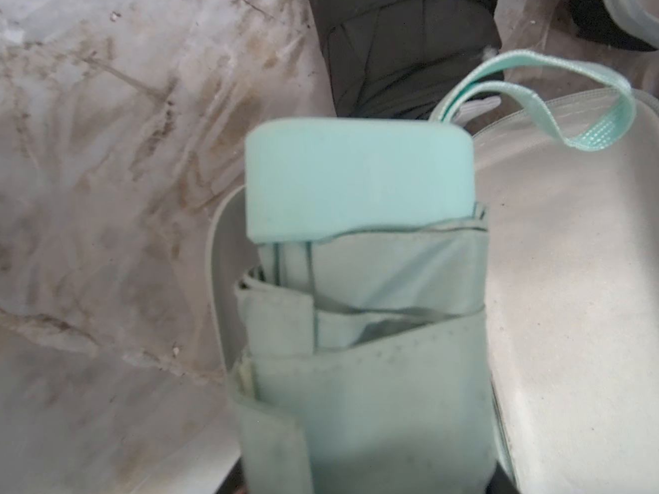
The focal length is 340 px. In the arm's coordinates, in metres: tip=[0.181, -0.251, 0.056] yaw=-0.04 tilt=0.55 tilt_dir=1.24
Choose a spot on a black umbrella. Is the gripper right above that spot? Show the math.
Black umbrella: pixel (397, 23)
Going straight down, the gripper lands at: (354, 376)
Offset right in the picture ≈ 0.010 m
Offset up in the picture ≈ 0.120 m
Picture right, in the arm's axes = (cos(yaw), sin(yaw)) = (cos(-0.04), sin(-0.04)) = (0.999, -0.040)
Picture up, in the arm's axes = (-sin(yaw), cos(yaw)) = (0.040, 0.999)
Move = offset right × picture right + offset up × picture up = 0.010 × (0.999, -0.040) + 0.120 × (0.040, 0.999) = (0.015, 0.119) m
New position = tip + move = (0.181, -0.251) + (0.015, 0.119) = (0.196, -0.132) m
Distance to move = √(0.015² + 0.119²) = 0.120 m
Lined up (within 0.02 m)? 0.120 ≥ 0.02, so no
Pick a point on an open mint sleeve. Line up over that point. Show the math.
Open mint sleeve: pixel (600, 317)
Going straight down, the gripper lands at: (354, 376)
Offset right in the picture ≈ 0.096 m
Offset up in the picture ≈ 0.023 m
Picture right, in the arm's axes = (cos(yaw), sin(yaw)) = (cos(-0.04), sin(-0.04)) = (0.999, -0.040)
Picture up, in the arm's axes = (-sin(yaw), cos(yaw)) = (0.040, 0.999)
Move = offset right × picture right + offset up × picture up = 0.096 × (0.999, -0.040) + 0.023 × (0.040, 0.999) = (0.097, 0.019) m
New position = tip + move = (0.181, -0.251) + (0.097, 0.019) = (0.278, -0.232) m
Distance to move = √(0.097² + 0.019²) = 0.099 m
Lined up already (within 0.02 m)? 0.099 ≥ 0.02, so no
